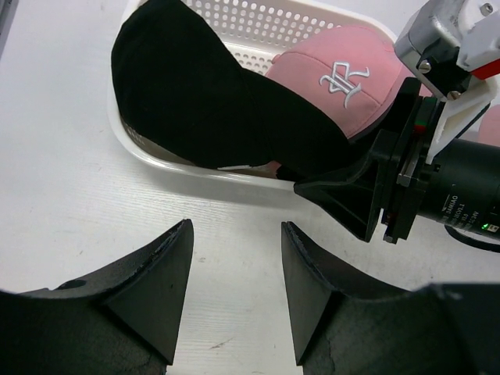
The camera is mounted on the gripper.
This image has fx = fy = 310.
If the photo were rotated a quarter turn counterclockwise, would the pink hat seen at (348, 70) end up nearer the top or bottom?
top
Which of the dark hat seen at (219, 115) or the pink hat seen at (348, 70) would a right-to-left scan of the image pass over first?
the pink hat
